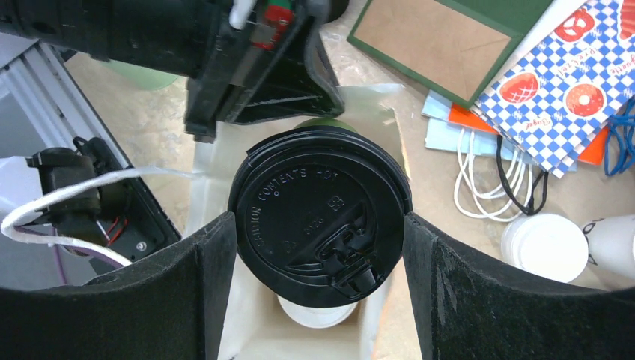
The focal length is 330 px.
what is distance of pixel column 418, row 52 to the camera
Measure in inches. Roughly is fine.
17in
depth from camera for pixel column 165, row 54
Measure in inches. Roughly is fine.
5in
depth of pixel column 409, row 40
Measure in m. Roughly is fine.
0.45m
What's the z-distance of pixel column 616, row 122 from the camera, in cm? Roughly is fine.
41cm
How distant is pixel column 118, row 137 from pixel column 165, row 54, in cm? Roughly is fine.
46cm
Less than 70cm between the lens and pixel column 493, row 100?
yes
